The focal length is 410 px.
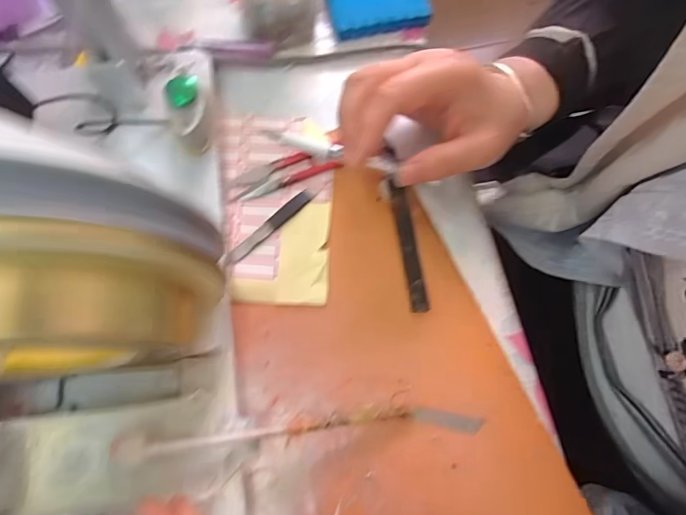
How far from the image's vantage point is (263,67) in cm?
33.7

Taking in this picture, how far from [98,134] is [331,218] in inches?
7.21

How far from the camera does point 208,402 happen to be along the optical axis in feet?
0.767

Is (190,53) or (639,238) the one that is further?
(190,53)

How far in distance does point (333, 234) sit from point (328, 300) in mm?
47

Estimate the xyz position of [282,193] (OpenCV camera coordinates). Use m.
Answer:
(-0.046, -0.047, 0.301)

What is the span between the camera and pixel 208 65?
31.2 cm

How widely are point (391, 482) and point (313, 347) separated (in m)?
0.091

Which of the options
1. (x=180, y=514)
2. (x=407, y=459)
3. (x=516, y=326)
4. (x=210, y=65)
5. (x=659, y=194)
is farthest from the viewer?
(x=210, y=65)

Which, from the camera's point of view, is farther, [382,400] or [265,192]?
[265,192]

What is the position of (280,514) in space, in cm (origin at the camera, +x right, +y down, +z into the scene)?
(-3.7, 14.9, 23.5)

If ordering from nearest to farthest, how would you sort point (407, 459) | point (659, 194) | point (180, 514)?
point (180, 514) → point (659, 194) → point (407, 459)

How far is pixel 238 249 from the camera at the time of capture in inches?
11.07

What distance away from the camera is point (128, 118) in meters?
0.298

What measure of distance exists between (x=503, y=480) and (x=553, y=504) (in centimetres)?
2.9

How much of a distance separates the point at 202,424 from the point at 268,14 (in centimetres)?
29.4

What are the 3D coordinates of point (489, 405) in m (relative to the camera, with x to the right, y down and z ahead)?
(0.089, 0.092, 0.265)

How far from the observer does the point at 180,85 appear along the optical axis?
0.874 ft

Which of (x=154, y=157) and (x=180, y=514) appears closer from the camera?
(x=180, y=514)

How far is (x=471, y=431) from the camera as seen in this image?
25.9cm

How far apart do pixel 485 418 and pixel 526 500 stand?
0.047 m

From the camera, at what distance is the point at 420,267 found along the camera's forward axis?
0.284 m

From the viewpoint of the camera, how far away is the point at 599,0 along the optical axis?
28.2 cm
